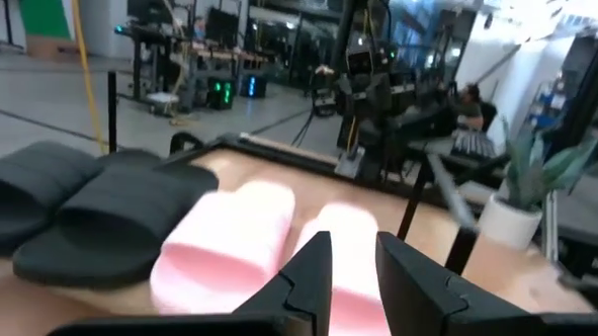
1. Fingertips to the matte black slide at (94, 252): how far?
Around 10.4 inches, I'd say.
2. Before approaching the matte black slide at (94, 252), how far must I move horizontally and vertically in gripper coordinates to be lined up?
You'd move 8.0 inches left and 3.6 inches down.
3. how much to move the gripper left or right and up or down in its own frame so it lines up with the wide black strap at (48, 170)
Move 10.1 inches left and 1.2 inches down.
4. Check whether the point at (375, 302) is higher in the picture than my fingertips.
No.
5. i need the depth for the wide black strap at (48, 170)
About 11.4 inches from the camera.
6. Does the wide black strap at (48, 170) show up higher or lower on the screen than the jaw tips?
The wide black strap at (48, 170) is higher in the 2D image.
